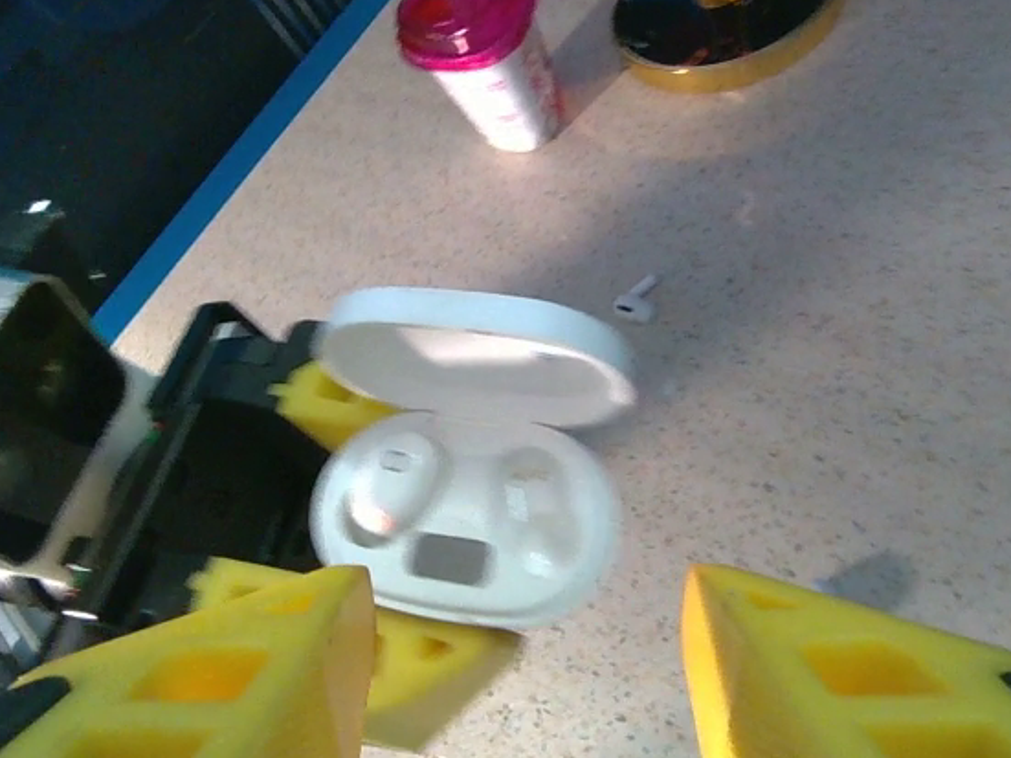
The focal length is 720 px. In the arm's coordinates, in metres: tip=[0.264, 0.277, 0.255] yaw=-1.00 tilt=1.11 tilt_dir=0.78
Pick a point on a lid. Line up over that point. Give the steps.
Lid: pixel (459, 355)
Going straight down, the gripper lands at: (770, 753)
Gap right in the picture ≈ -0.018 m
Gap up in the picture ≈ 0.050 m
Picture right, in the arm's axes = (cos(yaw), sin(yaw)) = (cos(-1.00), sin(-1.00)) = (0.540, -0.841)
Picture up, in the arm's axes = (-sin(yaw), cos(yaw)) = (0.841, 0.540)
Move = gap right × picture right + gap up × picture up = -0.018 × (0.540, -0.841) + 0.050 × (0.841, 0.540) = (0.032, 0.042) m
Target = tip + move = (0.264, 0.277) + (0.032, 0.042) = (0.296, 0.319) m
Length of the move = √(0.032² + 0.042²) = 0.053 m
Already lined up (within 0.02 m)? 0.053 ≥ 0.02, so no
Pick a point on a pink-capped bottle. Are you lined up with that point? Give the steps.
Pink-capped bottle: pixel (466, 17)
Going straight down, the gripper lands at: (770, 753)
Gap right in the picture ≈ -0.088 m
Gap up in the picture ≈ 0.380 m
Picture right, in the arm's axes = (cos(yaw), sin(yaw)) = (cos(-1.00), sin(-1.00)) = (0.540, -0.841)
Picture up, in the arm's axes = (-sin(yaw), cos(yaw)) = (0.841, 0.540)
Move = gap right × picture right + gap up × picture up = -0.088 × (0.540, -0.841) + 0.380 × (0.841, 0.540) = (0.272, 0.279) m
Target = tip + move = (0.264, 0.277) + (0.272, 0.279) = (0.536, 0.556) m
Length of the move = √(0.272² + 0.279²) = 0.390 m
Lined up (within 0.02 m)? 0.390 ≥ 0.02, so no
